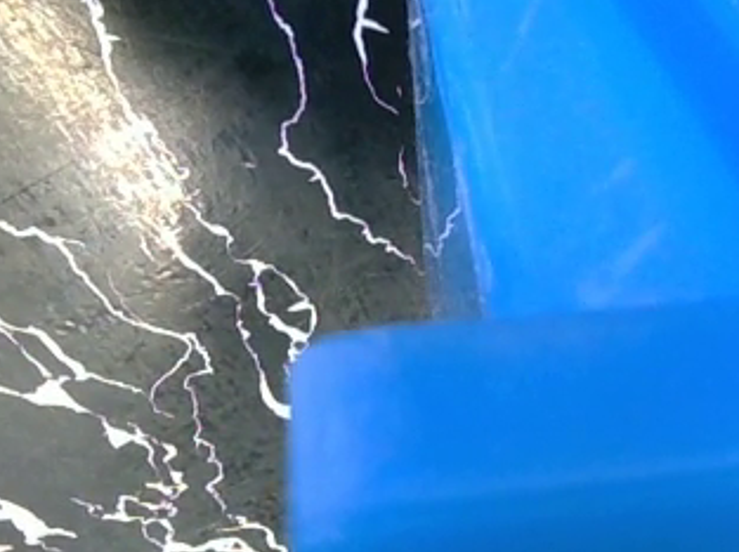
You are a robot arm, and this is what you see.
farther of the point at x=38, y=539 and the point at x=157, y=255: The point at x=38, y=539
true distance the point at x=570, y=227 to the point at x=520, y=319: 1.9 cm
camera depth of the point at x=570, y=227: 6.9 cm
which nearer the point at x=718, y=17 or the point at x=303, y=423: The point at x=303, y=423
